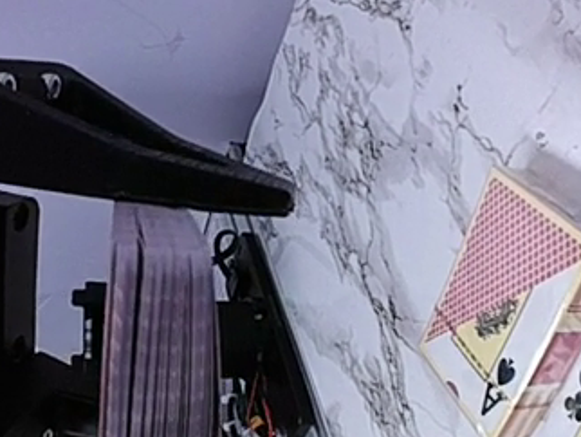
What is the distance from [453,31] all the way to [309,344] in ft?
0.77

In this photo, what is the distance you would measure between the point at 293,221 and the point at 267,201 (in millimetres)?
353

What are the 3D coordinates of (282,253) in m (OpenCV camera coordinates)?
(-0.006, 0.028, 0.489)

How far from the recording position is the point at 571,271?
0.20 meters

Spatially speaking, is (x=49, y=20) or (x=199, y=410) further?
(x=49, y=20)

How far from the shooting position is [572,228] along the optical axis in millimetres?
197

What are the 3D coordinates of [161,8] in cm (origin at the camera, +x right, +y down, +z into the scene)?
(-11.4, -18.6, 52.1)

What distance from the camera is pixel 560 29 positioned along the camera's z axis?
0.23 m

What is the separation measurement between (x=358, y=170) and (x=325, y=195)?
0.146 feet

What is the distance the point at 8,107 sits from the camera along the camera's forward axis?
0.339ft

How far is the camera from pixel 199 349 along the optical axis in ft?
0.29

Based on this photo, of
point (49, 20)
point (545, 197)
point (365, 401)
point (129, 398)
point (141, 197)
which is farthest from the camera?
point (49, 20)

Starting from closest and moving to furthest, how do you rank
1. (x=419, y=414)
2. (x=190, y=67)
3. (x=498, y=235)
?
(x=498, y=235) < (x=419, y=414) < (x=190, y=67)

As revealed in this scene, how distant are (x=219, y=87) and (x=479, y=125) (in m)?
0.36

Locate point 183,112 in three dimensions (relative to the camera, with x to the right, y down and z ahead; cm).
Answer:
(-10.5, -10.3, 59.8)

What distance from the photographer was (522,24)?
25.0 centimetres

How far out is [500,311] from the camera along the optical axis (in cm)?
22.7

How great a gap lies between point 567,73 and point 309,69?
26.1 centimetres

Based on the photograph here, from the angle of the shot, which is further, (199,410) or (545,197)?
(545,197)

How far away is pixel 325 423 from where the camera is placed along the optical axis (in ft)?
1.29

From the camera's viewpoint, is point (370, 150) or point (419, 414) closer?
point (419, 414)

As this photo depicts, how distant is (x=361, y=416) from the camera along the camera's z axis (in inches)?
13.88

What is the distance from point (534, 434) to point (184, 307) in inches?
7.68
